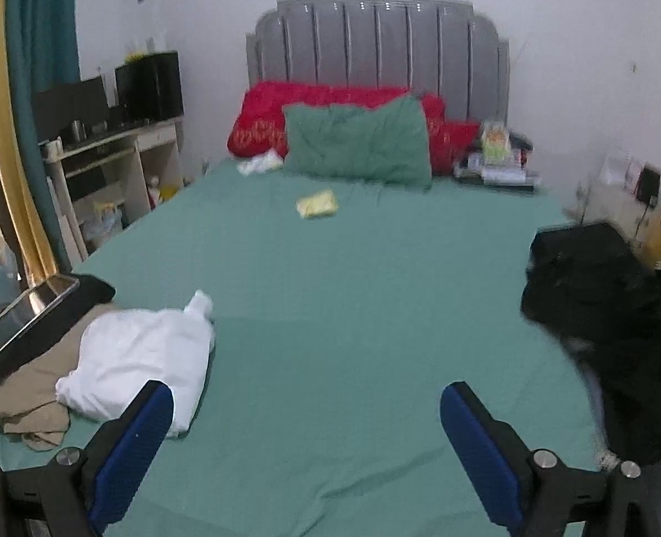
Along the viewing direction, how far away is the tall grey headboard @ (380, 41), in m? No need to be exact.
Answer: The tall grey headboard @ (380, 41) sits 1.6 meters from the camera.
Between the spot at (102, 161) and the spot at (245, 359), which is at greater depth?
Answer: Checking the spot at (102, 161) against the spot at (245, 359), the farther from the camera turns out to be the spot at (102, 161).
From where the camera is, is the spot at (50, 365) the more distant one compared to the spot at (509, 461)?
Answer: yes
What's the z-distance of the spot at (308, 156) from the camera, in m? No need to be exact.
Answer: Seen from the camera, the spot at (308, 156) lies at a depth of 1.4 meters.
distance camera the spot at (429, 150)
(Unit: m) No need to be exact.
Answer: Along the camera's viewing axis, the spot at (429, 150) is 1.3 meters out.
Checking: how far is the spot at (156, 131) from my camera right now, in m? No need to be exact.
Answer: Seen from the camera, the spot at (156, 131) lies at a depth of 1.7 meters.
